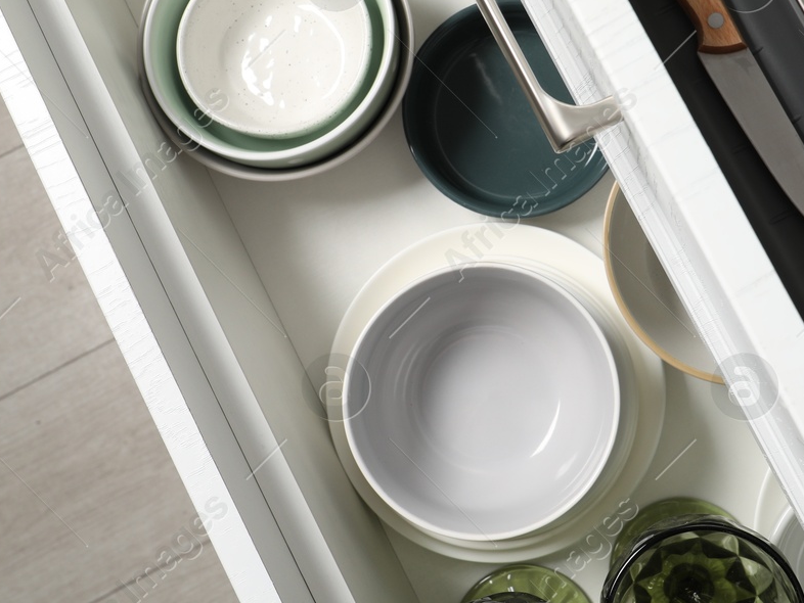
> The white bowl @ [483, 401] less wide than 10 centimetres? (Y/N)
N
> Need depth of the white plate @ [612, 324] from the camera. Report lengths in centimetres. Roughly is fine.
approx. 60 centimetres
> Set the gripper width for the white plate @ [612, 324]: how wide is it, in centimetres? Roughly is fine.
approx. 17 centimetres
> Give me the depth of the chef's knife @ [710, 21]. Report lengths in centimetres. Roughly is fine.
approx. 52 centimetres
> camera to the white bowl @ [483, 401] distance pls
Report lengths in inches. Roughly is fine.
approx. 24 inches
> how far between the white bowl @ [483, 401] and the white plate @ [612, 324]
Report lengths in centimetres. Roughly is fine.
approx. 8 centimetres
